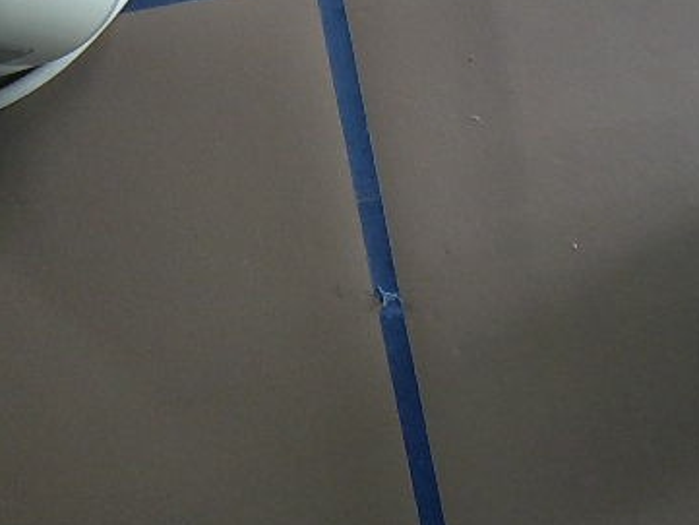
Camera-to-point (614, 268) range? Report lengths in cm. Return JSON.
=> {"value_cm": 35.2}
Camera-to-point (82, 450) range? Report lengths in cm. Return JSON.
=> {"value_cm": 38.1}
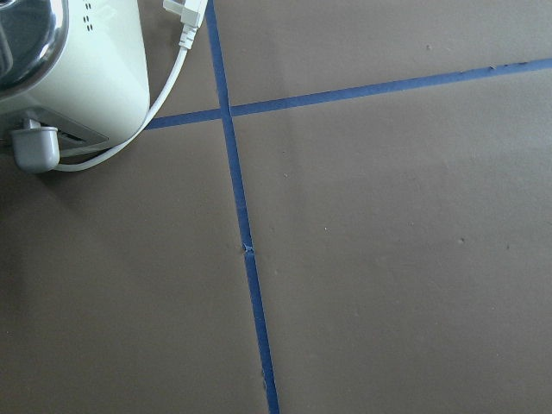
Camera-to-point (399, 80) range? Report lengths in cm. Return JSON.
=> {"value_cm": 39.4}
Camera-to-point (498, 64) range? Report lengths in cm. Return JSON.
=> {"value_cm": 39.7}
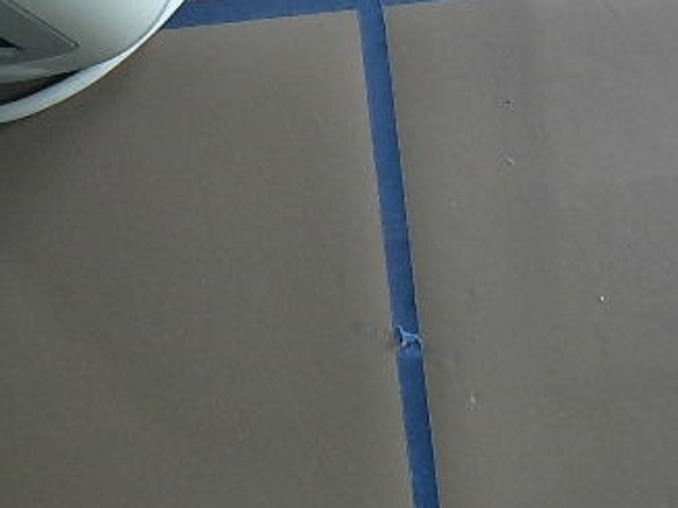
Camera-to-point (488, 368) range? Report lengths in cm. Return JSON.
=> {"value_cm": 37.1}
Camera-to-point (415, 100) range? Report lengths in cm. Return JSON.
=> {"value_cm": 37.4}
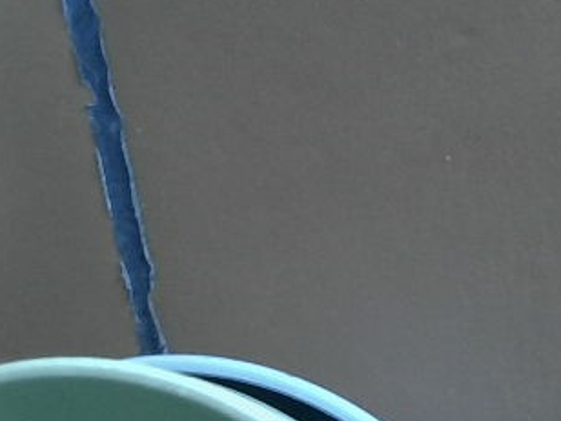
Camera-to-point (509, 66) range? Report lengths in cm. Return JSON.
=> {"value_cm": 20.4}
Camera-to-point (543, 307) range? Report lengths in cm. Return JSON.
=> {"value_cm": 19.7}
